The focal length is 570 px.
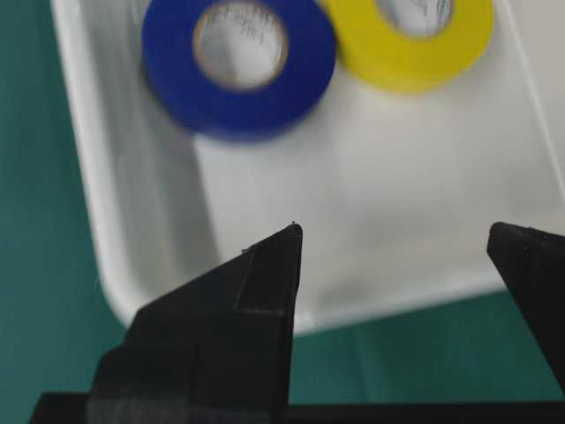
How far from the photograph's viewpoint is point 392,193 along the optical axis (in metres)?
0.251

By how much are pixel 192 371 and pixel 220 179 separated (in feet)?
0.526

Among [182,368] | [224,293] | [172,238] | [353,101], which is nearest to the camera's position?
[182,368]

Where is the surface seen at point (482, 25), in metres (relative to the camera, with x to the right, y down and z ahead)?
(0.088, -0.084, 0.248)

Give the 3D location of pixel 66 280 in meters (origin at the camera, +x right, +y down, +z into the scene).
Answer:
(-0.081, 0.023, 0.220)

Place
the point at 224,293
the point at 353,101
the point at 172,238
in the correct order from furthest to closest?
the point at 353,101 > the point at 172,238 > the point at 224,293

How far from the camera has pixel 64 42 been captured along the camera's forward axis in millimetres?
193

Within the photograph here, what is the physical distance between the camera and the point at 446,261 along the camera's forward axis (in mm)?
248

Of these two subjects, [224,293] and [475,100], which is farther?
[475,100]

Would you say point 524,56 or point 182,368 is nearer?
point 182,368

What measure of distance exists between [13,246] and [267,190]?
0.333 ft

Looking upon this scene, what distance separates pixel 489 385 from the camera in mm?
246

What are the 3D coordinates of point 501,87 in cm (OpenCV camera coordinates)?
(10.6, -6.3, 27.2)

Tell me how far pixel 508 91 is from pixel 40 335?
0.759 feet

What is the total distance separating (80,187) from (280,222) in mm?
81

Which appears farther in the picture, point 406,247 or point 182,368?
point 406,247

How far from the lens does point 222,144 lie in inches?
9.45

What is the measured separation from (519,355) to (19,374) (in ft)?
0.672

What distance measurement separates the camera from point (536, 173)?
268 millimetres

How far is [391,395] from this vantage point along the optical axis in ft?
0.777

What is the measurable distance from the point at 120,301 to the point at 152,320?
9.2cm

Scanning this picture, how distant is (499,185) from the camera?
26.2cm

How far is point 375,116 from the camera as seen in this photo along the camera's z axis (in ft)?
0.840
